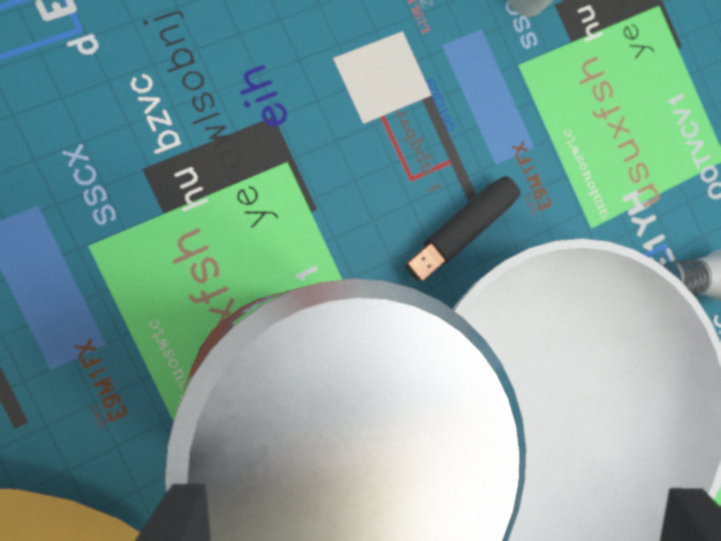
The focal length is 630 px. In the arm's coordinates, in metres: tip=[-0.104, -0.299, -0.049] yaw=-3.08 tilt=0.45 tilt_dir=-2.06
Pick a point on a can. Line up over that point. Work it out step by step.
Can: pixel (350, 420)
Where the gripper would land: (381, 465)
Error right in the image ≈ -0.005 m
Error up in the image ≈ 0.008 m
Image right, in the arm's axes = (cos(yaw), sin(yaw)) = (cos(-3.08), sin(-3.08)) = (-0.998, -0.062)
Image up, in the arm's axes = (-sin(yaw), cos(yaw)) = (0.062, -0.998)
Move = error right × image right + error up × image up = -0.005 × (-0.998, -0.062) + 0.008 × (0.062, -0.998) = (0.005, -0.008) m
Target = tip + move = (-0.104, -0.299) + (0.005, -0.008) = (-0.099, -0.307) m
Distance to move = √(0.005² + (-0.008)²) = 0.009 m
Lined up before moving (within 0.02 m)? 0.009 < 0.02, so yes
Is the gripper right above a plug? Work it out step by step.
Plug: pixel (464, 227)
Where the gripper would land: (381, 465)
Error right in the image ≈ 0.060 m
Error up in the image ≈ 0.061 m
Image right, in the arm's axes = (cos(yaw), sin(yaw)) = (cos(-3.08), sin(-3.08)) = (-0.998, -0.062)
Image up, in the arm's axes = (-sin(yaw), cos(yaw)) = (0.062, -0.998)
Move = error right × image right + error up × image up = 0.060 × (-0.998, -0.062) + 0.061 × (0.062, -0.998) = (-0.056, -0.065) m
Target = tip + move = (-0.104, -0.299) + (-0.056, -0.065) = (-0.160, -0.364) m
Distance to move = √((-0.056)² + (-0.065)²) = 0.086 m
Lined up (within 0.02 m)? 0.086 ≥ 0.02, so no
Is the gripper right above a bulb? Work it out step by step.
Bulb: pixel (699, 274)
Where the gripper would land: (381, 465)
Error right in the image ≈ 0.158 m
Error up in the image ≈ 0.045 m
Image right, in the arm's axes = (cos(yaw), sin(yaw)) = (cos(-3.08), sin(-3.08)) = (-0.998, -0.062)
Image up, in the arm's axes = (-sin(yaw), cos(yaw)) = (0.062, -0.998)
Move = error right × image right + error up × image up = 0.158 × (-0.998, -0.062) + 0.045 × (0.062, -0.998) = (-0.155, -0.055) m
Target = tip + move = (-0.104, -0.299) + (-0.155, -0.055) = (-0.259, -0.354) m
Distance to move = √((-0.155)² + (-0.055)²) = 0.164 m
Lined up (within 0.02 m)? 0.164 ≥ 0.02, so no
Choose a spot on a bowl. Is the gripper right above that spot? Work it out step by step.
Bowl: pixel (603, 387)
Where the gripper would land: (381, 465)
Error right in the image ≈ 0.122 m
Error up in the image ≈ -0.001 m
Image right, in the arm's axes = (cos(yaw), sin(yaw)) = (cos(-3.08), sin(-3.08)) = (-0.998, -0.062)
Image up, in the arm's axes = (-sin(yaw), cos(yaw)) = (0.062, -0.998)
Move = error right × image right + error up × image up = 0.122 × (-0.998, -0.062) + (-0.001) × (0.062, -0.998) = (-0.122, -0.007) m
Target = tip + move = (-0.104, -0.299) + (-0.122, -0.007) = (-0.226, -0.306) m
Distance to move = √((-0.122)² + (-0.007)²) = 0.122 m
Lined up (within 0.02 m)? 0.122 ≥ 0.02, so no
